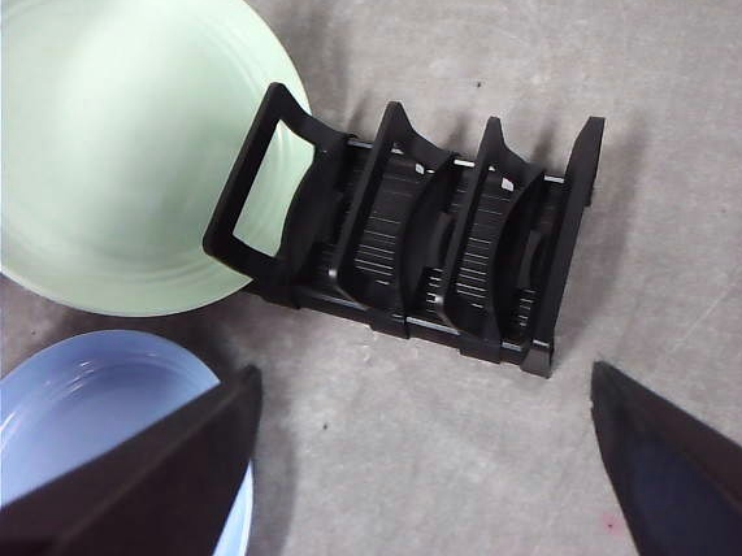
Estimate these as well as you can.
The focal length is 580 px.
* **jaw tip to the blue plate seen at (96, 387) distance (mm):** 326
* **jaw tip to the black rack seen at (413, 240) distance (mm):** 216
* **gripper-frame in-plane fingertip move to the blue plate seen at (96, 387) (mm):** 206 left; 146 down
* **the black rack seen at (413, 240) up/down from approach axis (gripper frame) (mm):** 49 down
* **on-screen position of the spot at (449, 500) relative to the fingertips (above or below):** below
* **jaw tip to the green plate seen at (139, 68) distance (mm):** 296
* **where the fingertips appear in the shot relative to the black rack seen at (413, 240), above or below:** below
